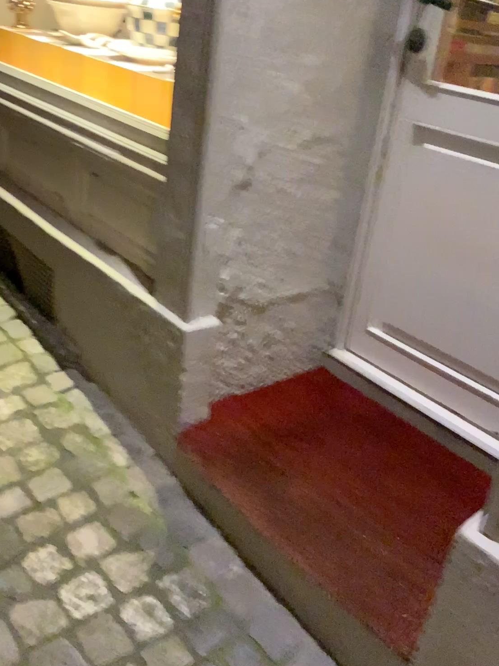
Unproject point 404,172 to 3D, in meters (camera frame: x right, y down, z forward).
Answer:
(0.38, -0.39, 1.78)

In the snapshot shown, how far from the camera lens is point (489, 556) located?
109 cm

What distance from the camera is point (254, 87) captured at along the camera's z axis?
1.48m

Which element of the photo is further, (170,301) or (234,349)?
(234,349)

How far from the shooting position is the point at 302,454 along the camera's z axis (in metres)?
1.70

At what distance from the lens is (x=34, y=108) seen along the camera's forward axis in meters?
2.16

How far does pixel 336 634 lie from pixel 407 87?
1.22 meters

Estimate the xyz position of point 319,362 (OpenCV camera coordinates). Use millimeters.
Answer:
(196, 83, 2036)

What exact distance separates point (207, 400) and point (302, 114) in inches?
28.2

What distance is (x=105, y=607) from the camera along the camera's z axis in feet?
4.63

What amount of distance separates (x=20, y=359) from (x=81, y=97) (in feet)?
2.49

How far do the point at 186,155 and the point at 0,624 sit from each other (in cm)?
99

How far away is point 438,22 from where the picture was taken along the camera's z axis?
164 cm

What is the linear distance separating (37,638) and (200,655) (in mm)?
302

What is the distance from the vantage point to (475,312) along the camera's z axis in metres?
1.69

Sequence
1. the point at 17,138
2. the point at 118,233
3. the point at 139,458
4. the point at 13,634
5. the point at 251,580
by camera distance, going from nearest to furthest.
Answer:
the point at 13,634 → the point at 251,580 → the point at 139,458 → the point at 118,233 → the point at 17,138

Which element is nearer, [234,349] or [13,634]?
[13,634]

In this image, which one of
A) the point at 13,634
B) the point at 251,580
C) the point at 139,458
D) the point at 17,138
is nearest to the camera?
the point at 13,634

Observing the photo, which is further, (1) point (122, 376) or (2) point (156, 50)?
(2) point (156, 50)

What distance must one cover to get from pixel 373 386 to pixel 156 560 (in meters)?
0.75

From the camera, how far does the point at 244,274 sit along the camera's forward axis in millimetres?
1708

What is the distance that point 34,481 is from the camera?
5.42ft

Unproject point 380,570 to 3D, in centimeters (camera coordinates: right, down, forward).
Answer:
(25, 45, 141)
